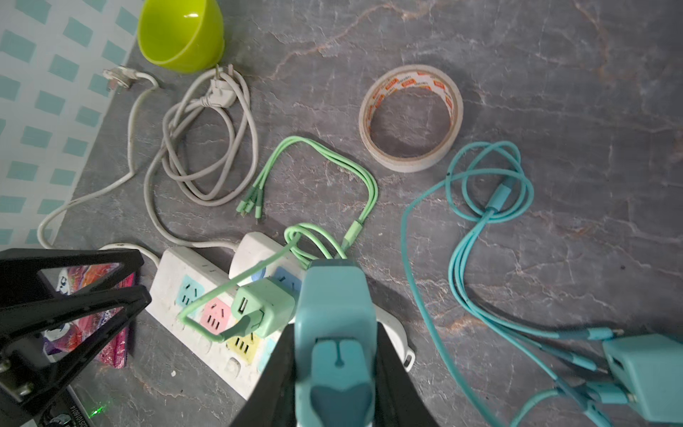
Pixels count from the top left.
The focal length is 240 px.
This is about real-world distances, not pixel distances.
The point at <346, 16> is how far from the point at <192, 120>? 24.3 centimeters
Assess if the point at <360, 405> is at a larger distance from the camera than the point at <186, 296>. no
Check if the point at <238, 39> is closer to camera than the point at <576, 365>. no
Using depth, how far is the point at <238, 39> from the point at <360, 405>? 39.2 centimeters
